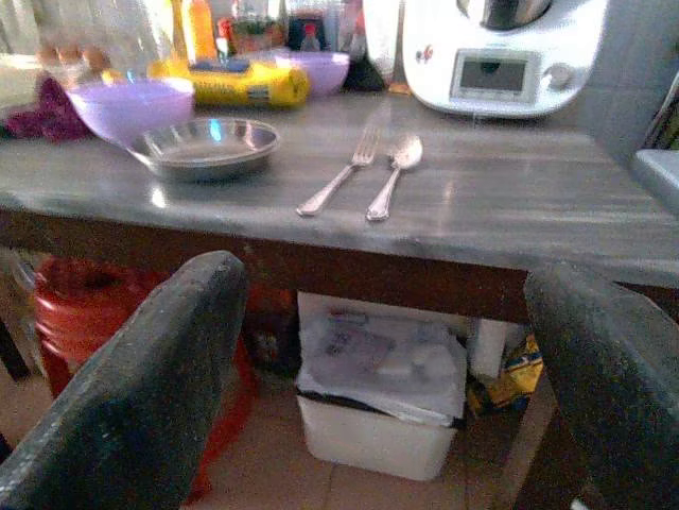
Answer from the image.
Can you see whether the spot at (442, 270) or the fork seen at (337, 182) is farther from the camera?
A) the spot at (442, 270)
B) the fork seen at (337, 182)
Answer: B)
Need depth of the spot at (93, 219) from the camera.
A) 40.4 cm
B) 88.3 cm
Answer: A)
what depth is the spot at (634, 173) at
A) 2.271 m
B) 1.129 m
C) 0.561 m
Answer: C)
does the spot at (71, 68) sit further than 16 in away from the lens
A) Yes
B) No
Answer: A)
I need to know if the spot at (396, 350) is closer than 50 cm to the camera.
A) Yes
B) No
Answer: B)
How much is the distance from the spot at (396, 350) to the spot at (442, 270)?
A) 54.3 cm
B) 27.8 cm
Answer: A)
